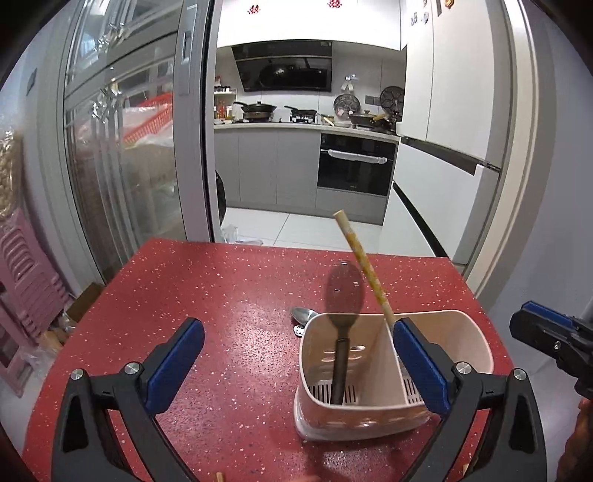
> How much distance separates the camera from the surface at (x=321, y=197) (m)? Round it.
1.9 metres.
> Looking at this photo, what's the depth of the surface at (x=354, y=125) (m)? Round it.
1.7 metres.
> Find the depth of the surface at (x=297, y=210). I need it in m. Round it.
2.0 metres.
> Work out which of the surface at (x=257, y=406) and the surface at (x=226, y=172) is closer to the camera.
The surface at (x=257, y=406).
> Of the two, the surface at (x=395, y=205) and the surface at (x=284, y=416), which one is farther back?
The surface at (x=395, y=205).
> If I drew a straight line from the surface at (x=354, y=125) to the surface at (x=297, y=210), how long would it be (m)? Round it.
0.9 metres.
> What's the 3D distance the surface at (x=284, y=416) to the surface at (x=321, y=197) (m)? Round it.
1.8 metres.
